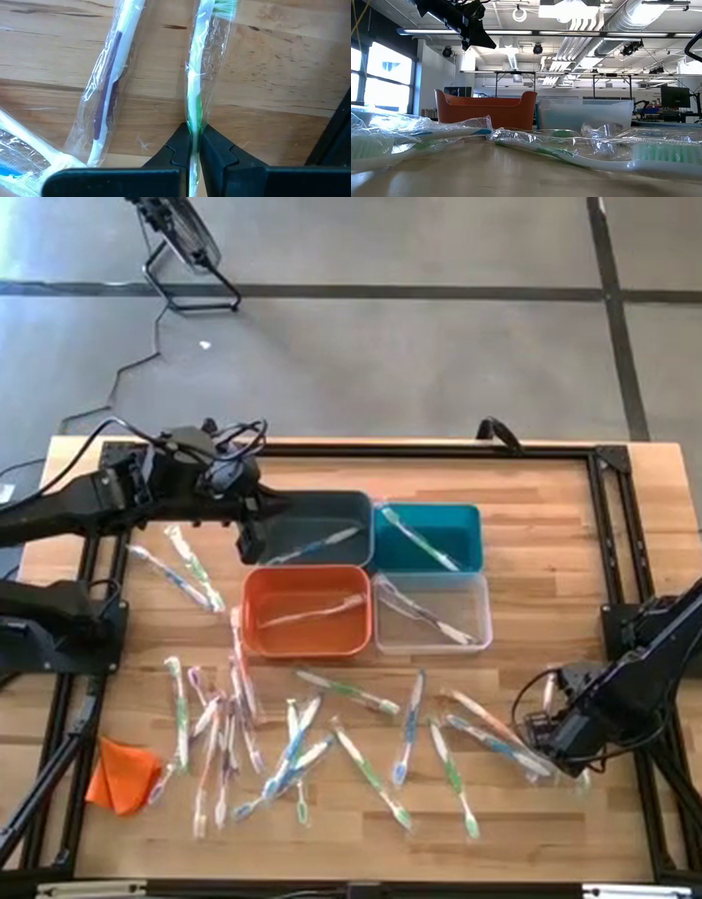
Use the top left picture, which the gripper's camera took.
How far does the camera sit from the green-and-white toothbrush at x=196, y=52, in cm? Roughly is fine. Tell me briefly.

The distance between the lens and the green-and-white toothbrush at x=196, y=52 is 9 centimeters.

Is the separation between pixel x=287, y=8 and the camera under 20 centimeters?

yes

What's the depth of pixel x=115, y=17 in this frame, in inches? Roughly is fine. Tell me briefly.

The camera is separated from pixel x=115, y=17 by 3 inches.

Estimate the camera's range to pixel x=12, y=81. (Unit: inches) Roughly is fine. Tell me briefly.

Relative to the camera, pixel x=12, y=81 sits at a depth of 4 inches.

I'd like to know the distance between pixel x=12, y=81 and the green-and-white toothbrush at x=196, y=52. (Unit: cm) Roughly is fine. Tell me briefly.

Going straight from pixel x=12, y=81 to the green-and-white toothbrush at x=196, y=52 covers 10 centimeters.

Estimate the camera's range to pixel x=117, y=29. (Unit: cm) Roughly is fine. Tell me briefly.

Relative to the camera, pixel x=117, y=29 sits at a depth of 8 centimeters.

